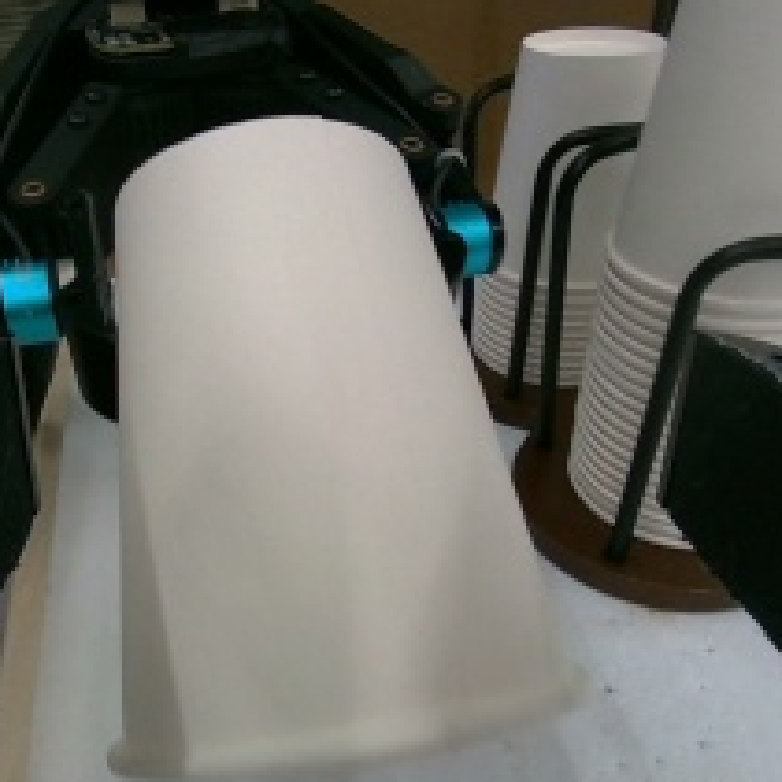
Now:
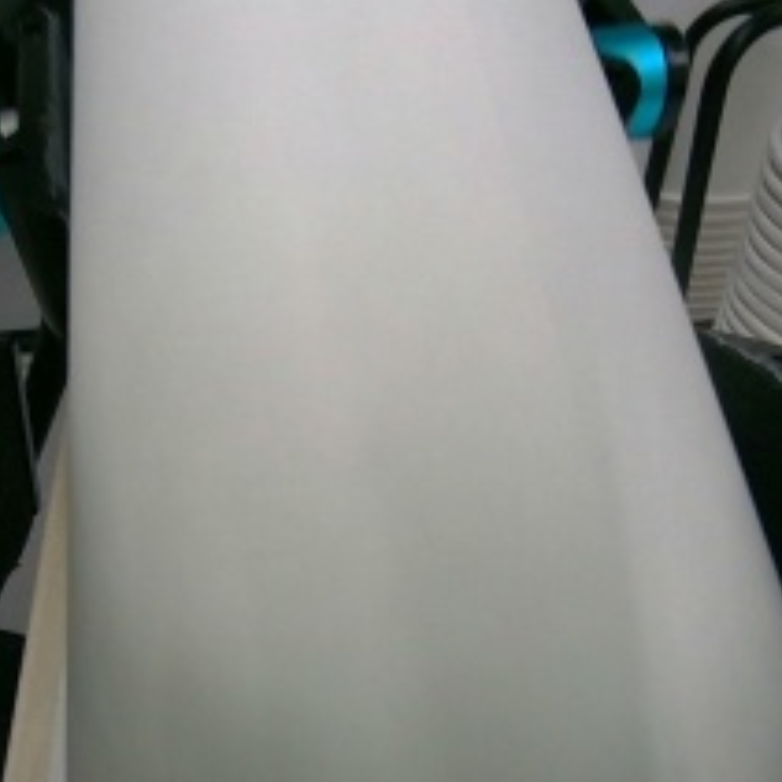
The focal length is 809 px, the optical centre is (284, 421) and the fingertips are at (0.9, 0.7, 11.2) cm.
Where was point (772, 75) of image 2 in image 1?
[604, 192]
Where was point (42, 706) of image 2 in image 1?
[16, 726]
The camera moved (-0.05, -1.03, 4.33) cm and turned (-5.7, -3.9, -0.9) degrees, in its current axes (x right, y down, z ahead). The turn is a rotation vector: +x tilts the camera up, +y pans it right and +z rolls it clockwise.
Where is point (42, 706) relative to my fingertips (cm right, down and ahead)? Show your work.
In image 1: (16, 726)
Lens distortion: small
Corrected for the turn = (16, 726) rotated by (5.7, 3.9, 0.9) degrees = (79, 629)
Disparity in y = 629 - 706 = -77 px
Pixels from centre = 629 - 421 = 208 px
Depth = (focal length * move down - pixels from centre * move ahead) / disparity = (809 * (-1.03) - 208 * 4.33) / (-77) = (-833.27 - 900.64) / (-77) = -1733.91 / (-77) = 22.5 cm
Right of the camera = (x - centre x) * depth / focal length = (42 - 284) * 22.5 / 809 = -6.7 cm
Down from the camera = (y - centre y) * depth / focal length = (706 - 421) * 22.5 / 809 = 7.9 cm
From the fingertips = (right, down, depth) - fingertips = (-6.7, 7.9, 22.5) - (0.9, 0.7, 11.2) = (-7.6, 7.2, 11.3) cm
Between the fingers? no
